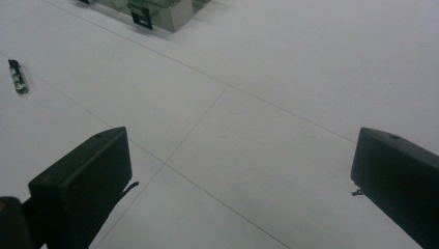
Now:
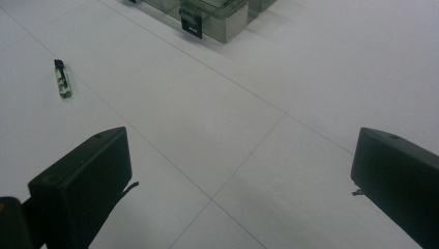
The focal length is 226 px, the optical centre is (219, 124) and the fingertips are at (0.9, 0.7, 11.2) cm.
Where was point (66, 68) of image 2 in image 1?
[21, 67]
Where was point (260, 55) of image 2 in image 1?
[206, 39]
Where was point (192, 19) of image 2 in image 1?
[139, 11]
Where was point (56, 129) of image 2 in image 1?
[14, 122]
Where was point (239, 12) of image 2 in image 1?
[183, 2]
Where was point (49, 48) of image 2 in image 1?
[3, 49]
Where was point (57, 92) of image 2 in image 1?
[13, 89]
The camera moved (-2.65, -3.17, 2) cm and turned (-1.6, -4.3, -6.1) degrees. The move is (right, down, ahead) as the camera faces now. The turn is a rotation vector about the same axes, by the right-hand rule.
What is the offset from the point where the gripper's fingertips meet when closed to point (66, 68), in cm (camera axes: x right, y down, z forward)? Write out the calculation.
Same point in image 1: (21, 67)
Lens distortion: small
With the camera's turn undone = (21, 67) rotated by (1.6, 4.3, 6.1) degrees = (55, 45)
Disparity in y = 45 - 68 = -23 px
Pixels from centre = 45 - 124 = -79 px
Depth = (focal length * move down - pixels from centre * move ahead) / disparity = (226 * (-3.17) - (-79) * 2) / (-23) = (-716.42 - (-158)) / (-23) = -558.42 / (-23) = 24.3 cm
Right of the camera: about -16.6 cm
Down from the camera: about -6.1 cm
Offset = (right, down, depth) - fingertips = (-16.6, -6.1, 24.3) - (0.9, 0.7, 11.2) = (-17.5, -6.8, 13.1) cm
Between the fingers? no
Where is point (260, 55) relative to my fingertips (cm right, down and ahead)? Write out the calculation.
Same point in image 1: (206, 39)
Lens distortion: small
With the camera's turn undone = (206, 39) rotated by (1.6, 4.3, 6.1) degrees = (232, 32)
Disparity in x = 232 - 260 = -28 px
Pixels from centre = 232 - 219 = 13 px
Depth = (focal length * move right - pixels from centre * move ahead) / disparity = (226 * (-2.65) - 13 * 2) / (-28) = (-598.9 - 26) / (-28) = -624.9 / (-28) = 22.3 cm
Right of the camera = (x - centre x) * depth / focal length = (260 - 219) * 22.3 / 226 = 4.0 cm
Down from the camera = (y - centre y) * depth / focal length = (55 - 124) * 22.3 / 226 = -6.8 cm
Offset = (right, down, depth) - fingertips = (4.0, -6.8, 22.3) - (0.9, 0.7, 11.2) = (3.1, -7.5, 11.1) cm
Between the fingers? no
